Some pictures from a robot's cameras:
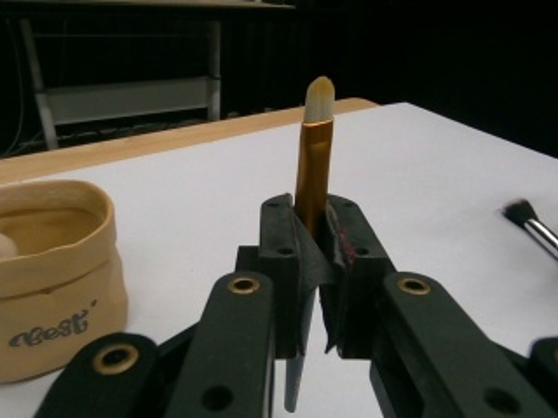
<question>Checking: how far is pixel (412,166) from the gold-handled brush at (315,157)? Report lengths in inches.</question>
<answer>15.2</answer>
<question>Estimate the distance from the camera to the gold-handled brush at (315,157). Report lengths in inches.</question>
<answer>3.9</answer>
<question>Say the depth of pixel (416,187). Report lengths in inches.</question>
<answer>16.1</answer>
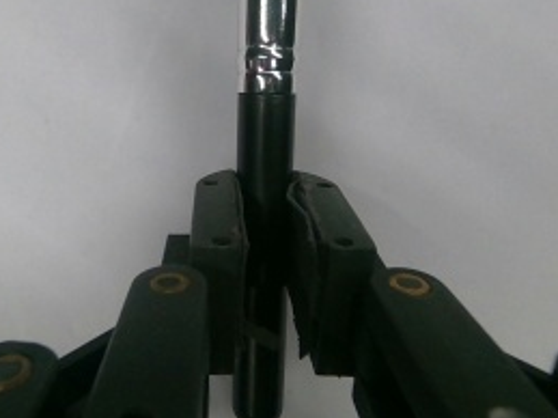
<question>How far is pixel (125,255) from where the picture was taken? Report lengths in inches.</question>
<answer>4.8</answer>
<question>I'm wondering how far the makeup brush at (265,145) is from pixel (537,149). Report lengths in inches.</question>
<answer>3.7</answer>
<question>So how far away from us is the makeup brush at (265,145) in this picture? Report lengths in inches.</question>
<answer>3.3</answer>
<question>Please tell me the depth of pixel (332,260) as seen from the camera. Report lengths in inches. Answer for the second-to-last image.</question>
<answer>3.5</answer>
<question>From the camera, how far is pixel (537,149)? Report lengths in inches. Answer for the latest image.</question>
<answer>5.5</answer>
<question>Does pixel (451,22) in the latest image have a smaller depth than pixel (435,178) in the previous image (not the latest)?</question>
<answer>yes</answer>
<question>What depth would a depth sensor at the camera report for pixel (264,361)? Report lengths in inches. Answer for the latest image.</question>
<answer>3.6</answer>
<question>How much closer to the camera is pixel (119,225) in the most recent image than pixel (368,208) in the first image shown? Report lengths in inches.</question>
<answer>9.6</answer>
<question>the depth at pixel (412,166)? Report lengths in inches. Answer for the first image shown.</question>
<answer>17.8</answer>
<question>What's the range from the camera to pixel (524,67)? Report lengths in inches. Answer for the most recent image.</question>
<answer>5.6</answer>
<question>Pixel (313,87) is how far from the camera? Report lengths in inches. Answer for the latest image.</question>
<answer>5.2</answer>
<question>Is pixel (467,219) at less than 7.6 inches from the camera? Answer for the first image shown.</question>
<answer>no</answer>
